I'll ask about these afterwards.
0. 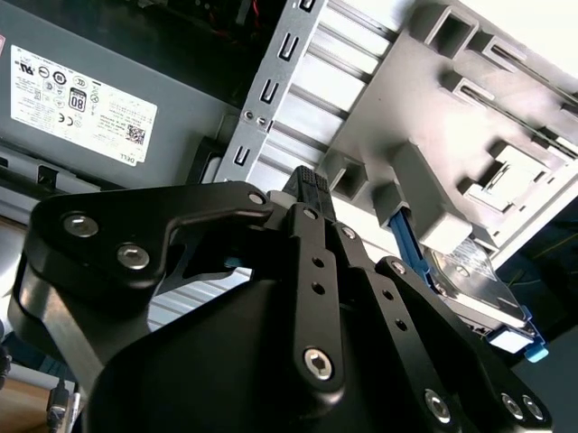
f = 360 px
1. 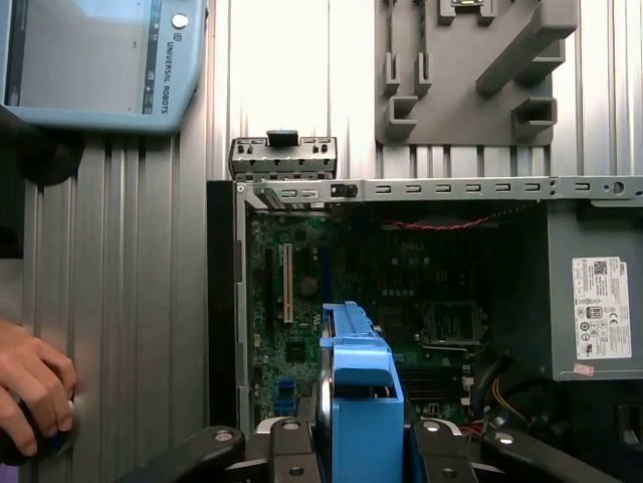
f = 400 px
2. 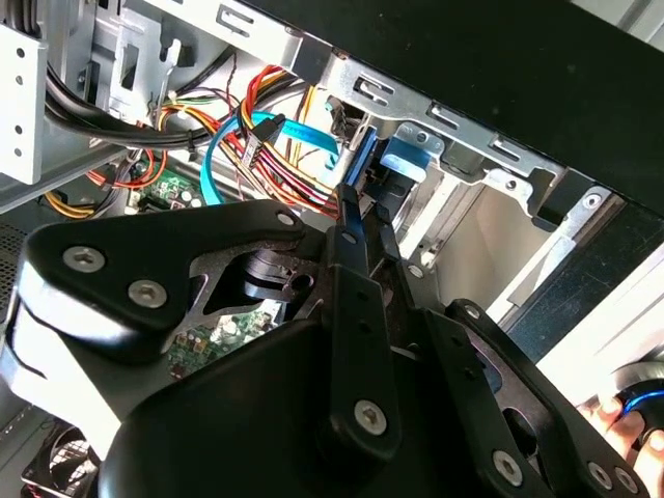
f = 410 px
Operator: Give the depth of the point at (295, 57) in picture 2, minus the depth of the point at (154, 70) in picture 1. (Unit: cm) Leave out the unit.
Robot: -30.7
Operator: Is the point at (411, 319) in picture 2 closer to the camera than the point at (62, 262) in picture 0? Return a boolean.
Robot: False
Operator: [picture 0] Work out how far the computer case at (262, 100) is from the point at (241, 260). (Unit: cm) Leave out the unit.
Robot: 9.2
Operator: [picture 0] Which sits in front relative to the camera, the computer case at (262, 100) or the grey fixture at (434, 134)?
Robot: computer case
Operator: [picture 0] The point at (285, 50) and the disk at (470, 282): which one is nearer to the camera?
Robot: point at (285, 50)
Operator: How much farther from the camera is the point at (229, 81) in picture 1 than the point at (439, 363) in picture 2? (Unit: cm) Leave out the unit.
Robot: 38.1
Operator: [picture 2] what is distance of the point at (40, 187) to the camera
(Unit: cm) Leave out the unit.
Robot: 22.4
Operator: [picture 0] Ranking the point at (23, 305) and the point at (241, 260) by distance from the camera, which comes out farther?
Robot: point at (241, 260)
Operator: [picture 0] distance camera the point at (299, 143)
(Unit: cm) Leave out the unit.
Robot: 36.9
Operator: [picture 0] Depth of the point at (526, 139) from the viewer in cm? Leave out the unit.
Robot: 34.9
